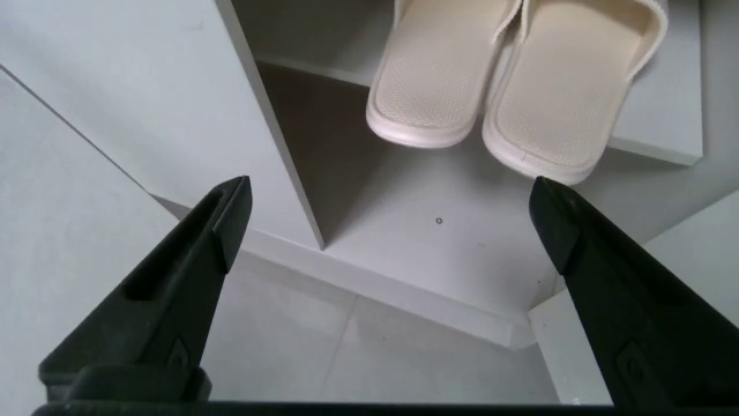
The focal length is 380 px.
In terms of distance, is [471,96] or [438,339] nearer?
[471,96]

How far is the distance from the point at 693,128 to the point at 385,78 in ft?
0.60

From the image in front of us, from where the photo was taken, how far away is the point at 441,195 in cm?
46.1

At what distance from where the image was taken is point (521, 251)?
421mm

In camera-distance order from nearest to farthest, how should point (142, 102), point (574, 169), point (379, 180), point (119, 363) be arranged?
point (119, 363) < point (574, 169) < point (142, 102) < point (379, 180)

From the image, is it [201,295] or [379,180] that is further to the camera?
[379,180]

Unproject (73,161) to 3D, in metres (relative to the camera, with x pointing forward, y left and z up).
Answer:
(0.718, 0.564, 0.088)

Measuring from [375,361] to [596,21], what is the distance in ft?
1.54

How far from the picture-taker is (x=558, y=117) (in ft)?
0.71

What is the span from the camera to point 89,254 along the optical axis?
631 millimetres

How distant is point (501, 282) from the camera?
0.41 meters

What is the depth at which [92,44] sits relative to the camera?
24.0cm

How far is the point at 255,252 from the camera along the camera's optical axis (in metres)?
0.61

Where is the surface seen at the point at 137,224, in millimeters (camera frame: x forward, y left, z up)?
(651, 397, -32)

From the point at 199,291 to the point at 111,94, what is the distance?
28.2 centimetres

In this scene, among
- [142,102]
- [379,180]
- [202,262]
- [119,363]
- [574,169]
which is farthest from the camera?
[379,180]

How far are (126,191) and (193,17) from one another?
2.008 ft

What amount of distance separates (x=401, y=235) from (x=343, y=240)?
0.07 metres

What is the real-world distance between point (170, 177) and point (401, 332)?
1.213 ft

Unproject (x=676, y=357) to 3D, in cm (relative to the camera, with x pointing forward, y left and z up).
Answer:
(6.5, -5.5, -2.7)

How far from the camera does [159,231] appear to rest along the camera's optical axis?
645 millimetres

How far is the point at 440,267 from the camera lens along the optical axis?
0.42 meters

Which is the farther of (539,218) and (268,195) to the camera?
(268,195)
